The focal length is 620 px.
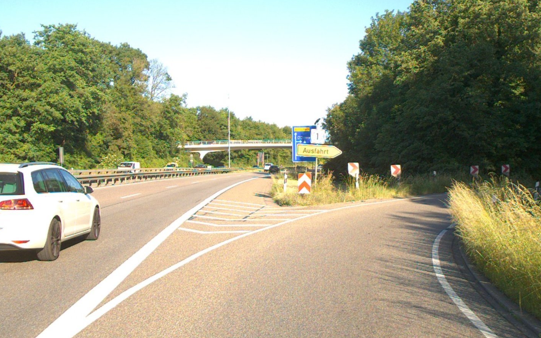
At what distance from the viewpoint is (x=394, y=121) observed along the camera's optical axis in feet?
190

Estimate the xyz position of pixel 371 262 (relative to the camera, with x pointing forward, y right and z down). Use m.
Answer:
(10.54, 1.74, 1.53)

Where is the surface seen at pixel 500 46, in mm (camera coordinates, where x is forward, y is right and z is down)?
(47785, 17977, -9108)

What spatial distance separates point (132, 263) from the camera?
948 centimetres

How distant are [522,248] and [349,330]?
2448 mm

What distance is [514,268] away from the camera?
24.0 ft

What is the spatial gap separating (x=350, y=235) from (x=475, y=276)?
5.40 meters

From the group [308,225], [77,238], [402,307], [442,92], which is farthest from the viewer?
[442,92]

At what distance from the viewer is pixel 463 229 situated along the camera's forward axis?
32.7 ft

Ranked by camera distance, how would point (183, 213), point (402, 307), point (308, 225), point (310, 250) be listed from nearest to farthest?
point (402, 307) → point (310, 250) → point (308, 225) → point (183, 213)

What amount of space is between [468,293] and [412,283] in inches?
35.2

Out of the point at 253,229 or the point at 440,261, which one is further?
the point at 253,229

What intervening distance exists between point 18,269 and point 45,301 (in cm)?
140

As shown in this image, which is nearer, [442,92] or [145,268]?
[145,268]

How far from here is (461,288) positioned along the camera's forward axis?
845cm

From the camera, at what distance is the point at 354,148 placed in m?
59.6

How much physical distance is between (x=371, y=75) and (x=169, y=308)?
66.8m

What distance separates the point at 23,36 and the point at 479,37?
191 ft

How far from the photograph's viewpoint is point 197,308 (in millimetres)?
6728

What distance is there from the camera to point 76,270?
8.88m

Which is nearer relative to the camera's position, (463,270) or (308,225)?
(463,270)

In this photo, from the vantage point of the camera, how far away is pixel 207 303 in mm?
6997

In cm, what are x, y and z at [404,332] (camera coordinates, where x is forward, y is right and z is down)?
(604, 132, 154)
